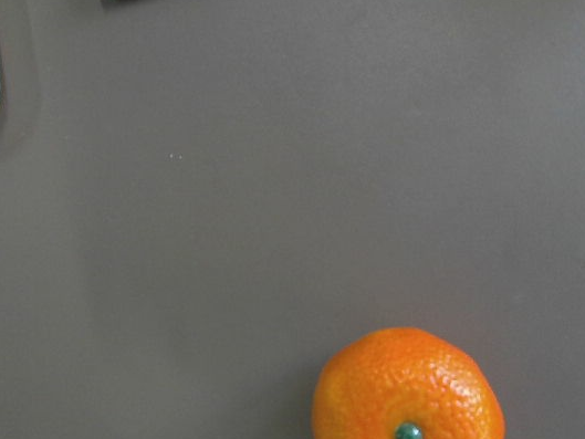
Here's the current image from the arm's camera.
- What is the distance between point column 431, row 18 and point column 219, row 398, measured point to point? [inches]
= 8.2
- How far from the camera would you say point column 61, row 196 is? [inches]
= 10.7
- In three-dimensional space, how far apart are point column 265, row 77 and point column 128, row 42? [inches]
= 3.1
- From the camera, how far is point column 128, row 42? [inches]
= 10.8
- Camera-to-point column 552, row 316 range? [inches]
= 8.6
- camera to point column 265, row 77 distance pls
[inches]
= 10.1
